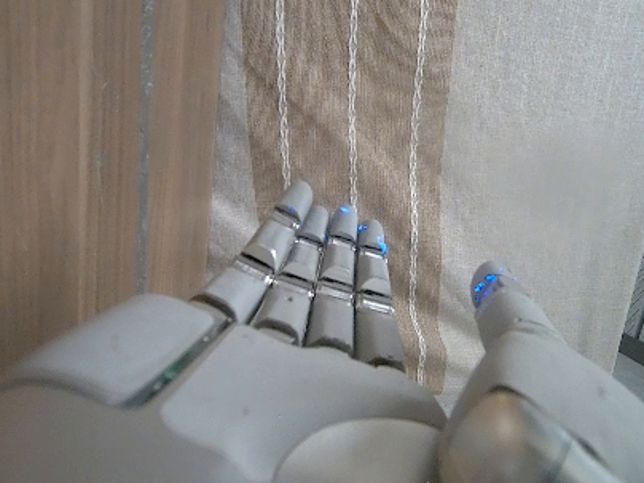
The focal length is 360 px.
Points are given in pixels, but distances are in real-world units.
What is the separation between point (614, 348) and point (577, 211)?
30.6 centimetres

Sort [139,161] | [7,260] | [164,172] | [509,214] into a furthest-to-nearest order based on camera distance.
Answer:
[509,214], [164,172], [139,161], [7,260]

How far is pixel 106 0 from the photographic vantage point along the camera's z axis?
0.230m

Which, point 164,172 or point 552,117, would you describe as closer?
point 164,172

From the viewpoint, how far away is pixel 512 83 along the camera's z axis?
554 mm

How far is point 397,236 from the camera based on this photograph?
1.940 ft

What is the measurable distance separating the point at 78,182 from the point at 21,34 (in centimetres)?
7.1

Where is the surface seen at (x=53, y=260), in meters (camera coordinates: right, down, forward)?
(-0.139, 0.010, 0.207)

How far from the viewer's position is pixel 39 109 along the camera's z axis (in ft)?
0.608

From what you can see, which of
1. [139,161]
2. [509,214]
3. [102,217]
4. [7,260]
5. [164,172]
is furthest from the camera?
[509,214]

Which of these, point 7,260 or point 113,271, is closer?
point 7,260

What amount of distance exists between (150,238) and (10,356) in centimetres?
16.2

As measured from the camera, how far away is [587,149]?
22.92 inches

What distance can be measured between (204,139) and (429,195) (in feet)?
1.139

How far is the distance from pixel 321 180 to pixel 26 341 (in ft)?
1.386

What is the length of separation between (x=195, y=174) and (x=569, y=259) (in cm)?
65.3

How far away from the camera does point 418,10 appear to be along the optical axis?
0.525 meters

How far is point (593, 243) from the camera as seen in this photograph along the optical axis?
620mm

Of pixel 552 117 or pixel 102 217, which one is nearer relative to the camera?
pixel 102 217

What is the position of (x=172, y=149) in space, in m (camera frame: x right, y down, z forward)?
(-0.138, -0.080, 0.365)

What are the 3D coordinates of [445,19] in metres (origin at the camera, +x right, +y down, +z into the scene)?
(0.187, -0.304, 0.530)

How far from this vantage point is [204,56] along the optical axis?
43.8 centimetres

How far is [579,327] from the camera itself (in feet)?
2.165
